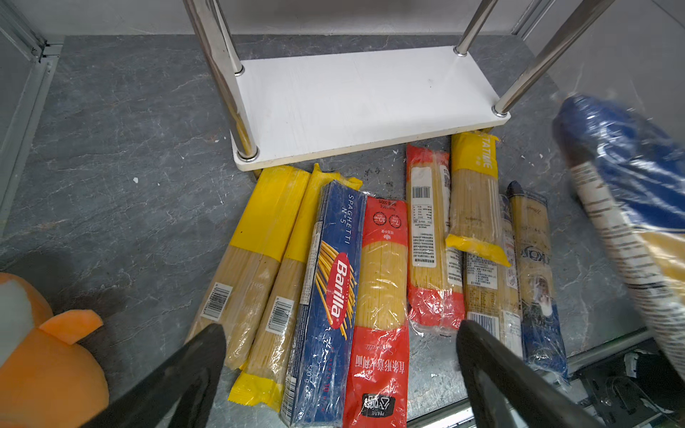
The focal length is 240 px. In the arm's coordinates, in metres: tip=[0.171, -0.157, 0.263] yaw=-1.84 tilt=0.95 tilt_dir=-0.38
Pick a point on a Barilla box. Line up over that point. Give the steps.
Barilla box: pixel (330, 282)
Spot straight below the gripper: (314, 337)
Gap right in the image ≈ 0.017 m
Gap up in the image ≈ 0.055 m
Image right, in the arm's axes = (cos(yaw), sin(yaw)) = (cos(-1.84), sin(-1.84)) = (-0.266, -0.964)
Image up, in the arm's axes = (-sin(yaw), cos(yaw)) = (0.964, -0.266)
Move = gap right · image right + gap up · image up = 0.017 · (-0.266, -0.964) + 0.055 · (0.964, -0.266) = (0.048, -0.031) m
Goal = tip + move = (0.171, -0.157) + (0.048, -0.031) = (0.219, -0.188) m
Distance to move = √(0.048² + (-0.031)²) = 0.057 m
Lined up before the move (within 0.02 m)? 0.057 ≥ 0.02, so no
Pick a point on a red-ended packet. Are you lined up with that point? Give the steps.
Red-ended packet: pixel (382, 296)
Spot straight below the gripper: (314, 337)
Gap right in the image ≈ 0.091 m
Gap up in the image ≈ 0.044 m
Image right, in the arm's axes = (cos(yaw), sin(yaw)) = (cos(-1.84), sin(-1.84)) = (-0.266, -0.964)
Image up, in the arm's axes = (-sin(yaw), cos(yaw)) = (0.964, -0.266)
Move = gap right · image right + gap up · image up = 0.091 · (-0.266, -0.964) + 0.044 · (0.964, -0.266) = (0.018, -0.099) m
Goal = tip + move = (0.171, -0.157) + (0.018, -0.099) = (0.189, -0.256) m
Distance to move = √(0.018² + (-0.099)²) = 0.101 m
Lined up (within 0.02 m)? 0.101 ≥ 0.02, so no
